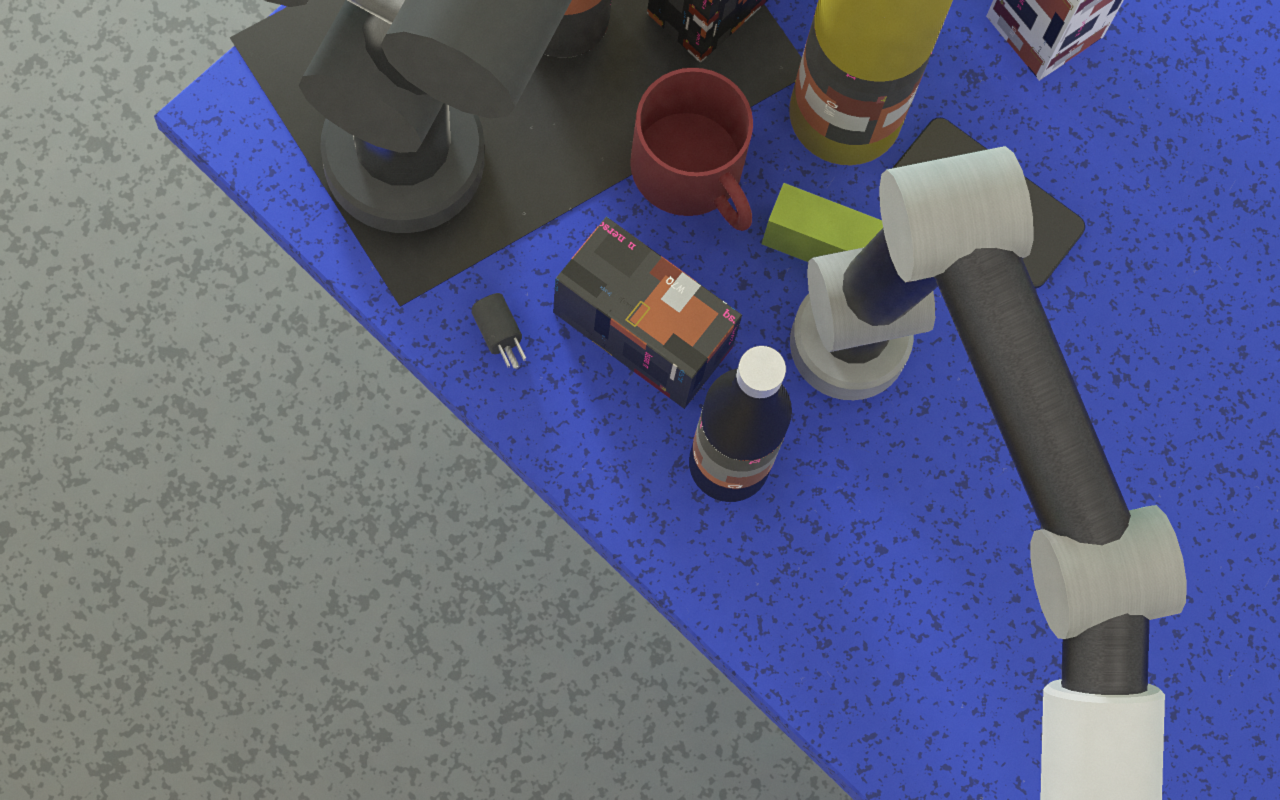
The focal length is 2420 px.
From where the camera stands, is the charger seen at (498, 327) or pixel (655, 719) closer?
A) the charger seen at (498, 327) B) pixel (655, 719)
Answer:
A
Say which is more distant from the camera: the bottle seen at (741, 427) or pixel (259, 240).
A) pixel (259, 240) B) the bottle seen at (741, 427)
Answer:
A
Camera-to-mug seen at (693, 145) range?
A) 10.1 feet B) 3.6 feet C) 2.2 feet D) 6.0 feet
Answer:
D
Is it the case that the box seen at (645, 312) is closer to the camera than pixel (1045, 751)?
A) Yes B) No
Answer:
B
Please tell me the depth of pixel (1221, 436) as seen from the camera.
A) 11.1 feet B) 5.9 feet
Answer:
B
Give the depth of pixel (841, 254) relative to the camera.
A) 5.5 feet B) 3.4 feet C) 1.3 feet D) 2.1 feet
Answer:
A
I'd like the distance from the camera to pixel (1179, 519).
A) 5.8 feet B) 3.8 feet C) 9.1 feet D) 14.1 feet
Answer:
A
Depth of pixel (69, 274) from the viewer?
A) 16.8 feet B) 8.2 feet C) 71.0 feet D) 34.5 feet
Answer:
B
